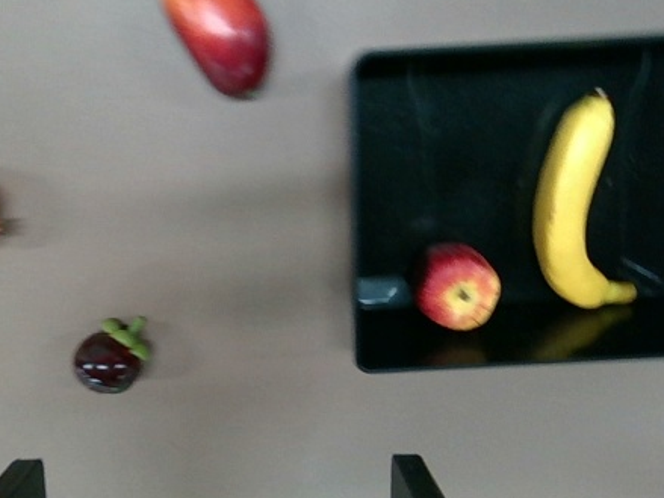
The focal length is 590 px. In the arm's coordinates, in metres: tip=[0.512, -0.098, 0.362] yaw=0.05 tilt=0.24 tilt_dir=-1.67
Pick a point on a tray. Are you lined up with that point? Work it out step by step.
Tray: at (436, 152)
Spot straight below the gripper: (260, 185)
Error right in the picture ~ 0.153 m
Error up in the picture ~ 0.026 m
Picture right, in the arm's axes = (cos(yaw), sin(yaw)) = (cos(0.05), sin(0.05)) = (0.999, 0.050)
Picture up, in the arm's axes = (-sin(yaw), cos(yaw)) = (-0.050, 0.999)
Move = error right * picture right + error up * picture up = 0.153 * (0.999, 0.050) + 0.026 * (-0.050, 0.999) = (0.152, 0.034) m
Goal = tip + move = (0.512, -0.098) + (0.152, 0.034) = (0.664, -0.064) m
Distance to move = sqrt(0.152**2 + 0.034**2) = 0.156 m
Lined up (within 0.02 m)? 0.156 >= 0.02, so no
